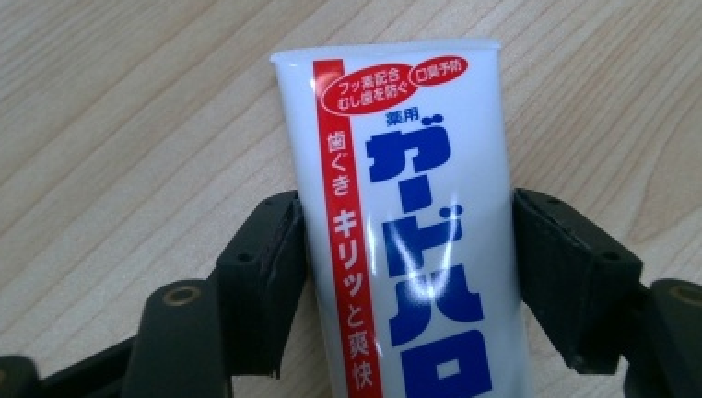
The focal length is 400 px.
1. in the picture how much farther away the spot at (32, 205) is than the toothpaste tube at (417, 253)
Approx. 3.3 cm.
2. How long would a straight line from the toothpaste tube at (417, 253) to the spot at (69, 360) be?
Approx. 9.7 cm.
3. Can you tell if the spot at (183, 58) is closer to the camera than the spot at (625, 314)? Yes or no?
No.
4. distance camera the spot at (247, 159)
Approx. 11.1 cm.
